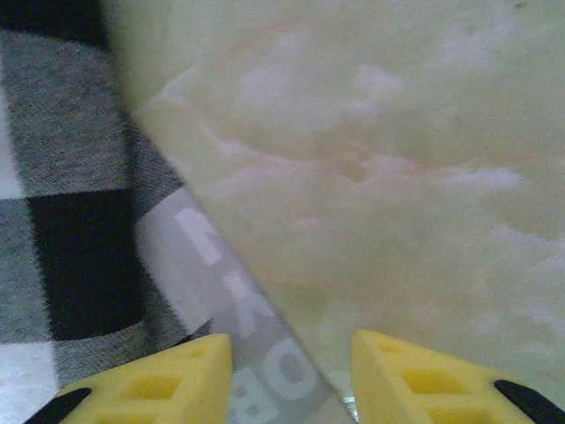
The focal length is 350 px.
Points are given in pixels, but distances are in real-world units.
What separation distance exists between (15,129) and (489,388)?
0.361ft

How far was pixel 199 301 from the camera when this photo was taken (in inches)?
4.05

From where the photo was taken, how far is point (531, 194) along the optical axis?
7.8 cm

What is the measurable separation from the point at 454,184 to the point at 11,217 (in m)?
0.104

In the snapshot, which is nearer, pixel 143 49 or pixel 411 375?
pixel 411 375

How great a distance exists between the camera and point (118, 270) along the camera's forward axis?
91 millimetres

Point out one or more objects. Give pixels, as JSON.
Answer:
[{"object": "grey lettered band", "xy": [220, 282]}]

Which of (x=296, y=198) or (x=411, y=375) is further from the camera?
(x=296, y=198)

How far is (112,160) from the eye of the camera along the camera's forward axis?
0.296 feet

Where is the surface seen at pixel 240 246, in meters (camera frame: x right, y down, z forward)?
(-0.012, 0.010, 0.097)

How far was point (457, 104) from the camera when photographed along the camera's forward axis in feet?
0.259

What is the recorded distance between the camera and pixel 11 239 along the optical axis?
0.079m

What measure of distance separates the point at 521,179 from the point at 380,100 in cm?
3.7

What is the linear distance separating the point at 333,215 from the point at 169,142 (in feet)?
0.164

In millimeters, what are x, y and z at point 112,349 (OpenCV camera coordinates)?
(-44, 36, 89)

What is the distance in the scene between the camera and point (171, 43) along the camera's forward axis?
0.092 metres

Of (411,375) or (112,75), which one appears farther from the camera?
(112,75)

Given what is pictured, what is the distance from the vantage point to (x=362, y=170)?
86 millimetres
